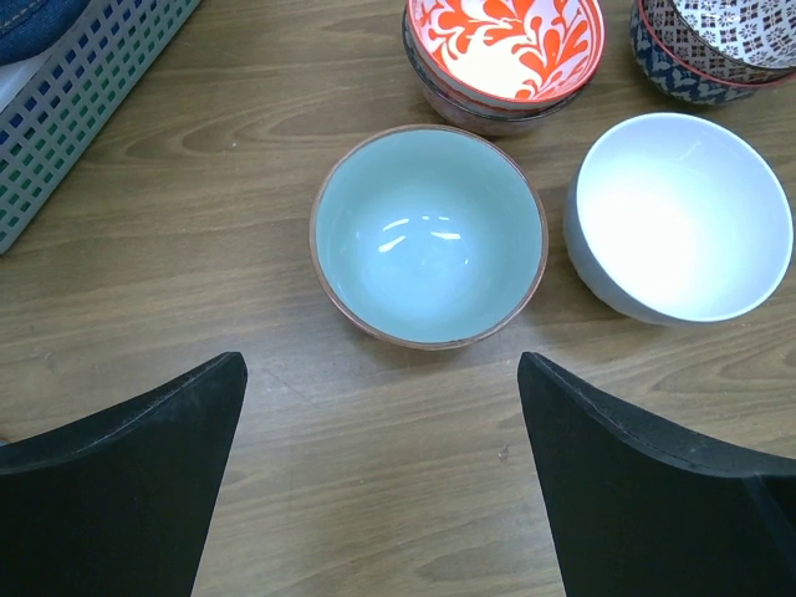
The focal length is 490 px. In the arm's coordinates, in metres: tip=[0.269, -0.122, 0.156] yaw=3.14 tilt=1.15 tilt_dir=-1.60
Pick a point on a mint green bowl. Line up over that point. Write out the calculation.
Mint green bowl: pixel (429, 224)
Where the gripper would land: (374, 402)
Error right in the image ≈ 0.031 m
Error up in the image ≈ 0.099 m
Image right, in the arm's axes = (cos(yaw), sin(yaw)) = (cos(3.14), sin(3.14)) = (-1.000, 0.002)
Image up, in the arm's axes = (-sin(yaw), cos(yaw)) = (-0.002, -1.000)
Move = error right × image right + error up × image up = 0.031 × (-1.000, 0.002) + 0.099 × (-0.002, -1.000) = (-0.031, -0.099) m
New position = tip + move = (0.269, -0.122) + (-0.031, -0.099) = (0.238, -0.221) m
Distance to move = √((-0.031)² + (-0.099)²) = 0.104 m
Lined up before moving (within 0.02 m)? 0.104 ≥ 0.02, so no
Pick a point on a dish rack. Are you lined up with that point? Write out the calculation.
Dish rack: pixel (51, 121)
Where the gripper would land: (374, 402)
Error right in the image ≈ -0.172 m
Error up in the image ≈ 0.141 m
Image right, in the arm's axes = (cos(yaw), sin(yaw)) = (cos(3.14), sin(3.14)) = (-1.000, 0.002)
Image up, in the arm's axes = (-sin(yaw), cos(yaw)) = (-0.002, -1.000)
Move = error right × image right + error up × image up = -0.172 × (-1.000, 0.002) + 0.141 × (-0.002, -1.000) = (0.172, -0.141) m
New position = tip + move = (0.269, -0.122) + (0.172, -0.141) = (0.441, -0.263) m
Distance to move = √(0.172² + (-0.141)²) = 0.222 m
Lined up (within 0.02 m)? 0.222 ≥ 0.02, so no
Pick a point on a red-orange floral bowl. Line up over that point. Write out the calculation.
Red-orange floral bowl: pixel (515, 55)
Where the gripper would land: (374, 402)
Error right in the image ≈ 0.089 m
Error up in the image ≈ 0.219 m
Image right, in the arm's axes = (cos(yaw), sin(yaw)) = (cos(3.14), sin(3.14)) = (-1.000, 0.002)
Image up, in the arm's axes = (-sin(yaw), cos(yaw)) = (-0.002, -1.000)
Move = error right × image right + error up × image up = 0.089 × (-1.000, 0.002) + 0.219 × (-0.002, -1.000) = (-0.089, -0.219) m
New position = tip + move = (0.269, -0.122) + (-0.089, -0.219) = (0.180, -0.341) m
Distance to move = √((-0.089)² + (-0.219)²) = 0.236 m
Lined up before moving (within 0.02 m)? 0.236 ≥ 0.02, so no
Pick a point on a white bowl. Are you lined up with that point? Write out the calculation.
White bowl: pixel (678, 226)
Where the gripper would land: (374, 402)
Error right in the image ≈ 0.181 m
Error up in the image ≈ 0.101 m
Image right, in the arm's axes = (cos(yaw), sin(yaw)) = (cos(3.14), sin(3.14)) = (-1.000, 0.002)
Image up, in the arm's axes = (-sin(yaw), cos(yaw)) = (-0.002, -1.000)
Move = error right × image right + error up × image up = 0.181 × (-1.000, 0.002) + 0.101 × (-0.002, -1.000) = (-0.181, -0.101) m
New position = tip + move = (0.269, -0.122) + (-0.181, -0.101) = (0.088, -0.223) m
Distance to move = √((-0.181)² + (-0.101)²) = 0.207 m
Lined up (within 0.02 m)? 0.207 ≥ 0.02, so no
